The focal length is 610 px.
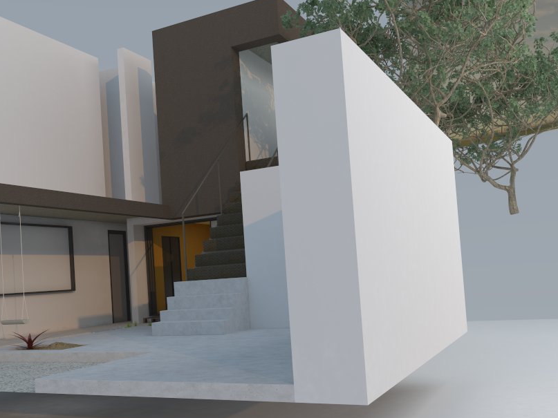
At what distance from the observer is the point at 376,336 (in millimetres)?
4004

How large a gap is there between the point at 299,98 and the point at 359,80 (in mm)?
480

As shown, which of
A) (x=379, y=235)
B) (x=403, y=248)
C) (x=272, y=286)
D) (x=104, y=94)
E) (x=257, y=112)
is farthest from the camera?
(x=104, y=94)

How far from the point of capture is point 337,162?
3894 mm

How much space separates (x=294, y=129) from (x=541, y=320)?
508 inches

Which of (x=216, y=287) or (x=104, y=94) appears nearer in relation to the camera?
(x=216, y=287)

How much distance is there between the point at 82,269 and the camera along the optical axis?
12204 mm

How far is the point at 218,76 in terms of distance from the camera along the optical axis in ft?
38.0

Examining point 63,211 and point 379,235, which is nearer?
point 379,235

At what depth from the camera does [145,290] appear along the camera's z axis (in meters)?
12.7

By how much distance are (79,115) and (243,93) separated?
3.60 metres

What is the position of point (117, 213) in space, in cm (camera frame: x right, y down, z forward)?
(-280, 8, 1049)

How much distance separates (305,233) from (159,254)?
978 centimetres

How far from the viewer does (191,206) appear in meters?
11.6

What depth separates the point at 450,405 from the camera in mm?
6360

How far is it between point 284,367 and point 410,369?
99 cm

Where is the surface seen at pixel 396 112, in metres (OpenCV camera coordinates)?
(0.97, -0.79, 5.16)

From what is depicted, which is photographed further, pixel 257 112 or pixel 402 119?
pixel 257 112

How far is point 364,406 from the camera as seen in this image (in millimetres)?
6518

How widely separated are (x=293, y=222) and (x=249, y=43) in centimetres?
807

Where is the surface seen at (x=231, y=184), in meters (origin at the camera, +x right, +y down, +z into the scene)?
(-0.87, -0.46, 11.29)

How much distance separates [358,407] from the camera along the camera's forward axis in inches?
256

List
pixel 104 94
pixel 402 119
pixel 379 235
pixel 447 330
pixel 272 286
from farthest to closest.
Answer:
pixel 104 94
pixel 272 286
pixel 447 330
pixel 402 119
pixel 379 235
